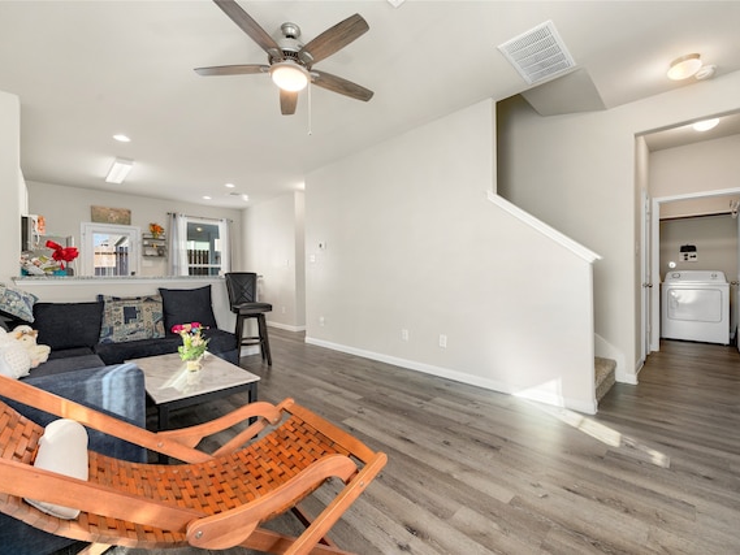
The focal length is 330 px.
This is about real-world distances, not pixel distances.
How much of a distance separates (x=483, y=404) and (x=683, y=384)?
2095 mm

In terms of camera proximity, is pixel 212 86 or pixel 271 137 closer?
pixel 212 86

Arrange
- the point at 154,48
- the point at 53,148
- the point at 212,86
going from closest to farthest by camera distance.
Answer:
the point at 154,48, the point at 212,86, the point at 53,148

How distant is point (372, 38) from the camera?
222 cm

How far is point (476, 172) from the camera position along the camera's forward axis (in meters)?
3.14

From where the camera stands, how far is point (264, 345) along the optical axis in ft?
12.4

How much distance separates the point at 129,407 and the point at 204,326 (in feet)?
7.32

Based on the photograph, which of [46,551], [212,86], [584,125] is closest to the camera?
[46,551]

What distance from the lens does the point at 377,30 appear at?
2149mm

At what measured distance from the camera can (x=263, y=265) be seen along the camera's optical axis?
7223 mm

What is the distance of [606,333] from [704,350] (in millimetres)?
2441

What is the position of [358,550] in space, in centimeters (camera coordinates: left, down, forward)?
(5, 105, 127)

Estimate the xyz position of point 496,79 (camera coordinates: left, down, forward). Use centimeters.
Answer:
(-102, -161, 271)

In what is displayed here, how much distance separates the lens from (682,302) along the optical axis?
5.06 meters

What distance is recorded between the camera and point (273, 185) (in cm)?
579

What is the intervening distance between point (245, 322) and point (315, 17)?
3.37 m

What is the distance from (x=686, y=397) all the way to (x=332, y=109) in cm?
402

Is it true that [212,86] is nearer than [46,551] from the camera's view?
No

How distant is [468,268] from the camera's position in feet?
10.5

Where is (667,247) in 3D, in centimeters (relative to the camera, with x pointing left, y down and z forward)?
(-508, -51, 572)

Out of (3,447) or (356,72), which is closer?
(3,447)

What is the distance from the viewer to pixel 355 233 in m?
4.31

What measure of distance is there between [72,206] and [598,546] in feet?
26.0
